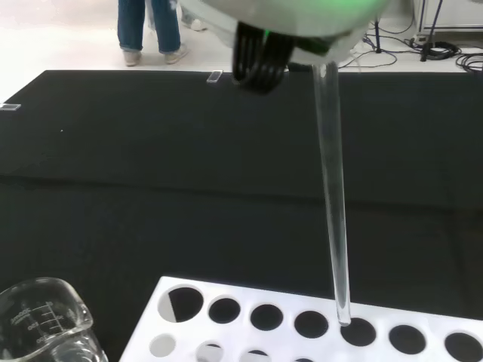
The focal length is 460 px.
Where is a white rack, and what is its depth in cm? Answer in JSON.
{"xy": [302, 325], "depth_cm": 30.5}
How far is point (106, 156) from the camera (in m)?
0.638
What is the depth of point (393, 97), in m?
0.697
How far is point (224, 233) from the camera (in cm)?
49.5
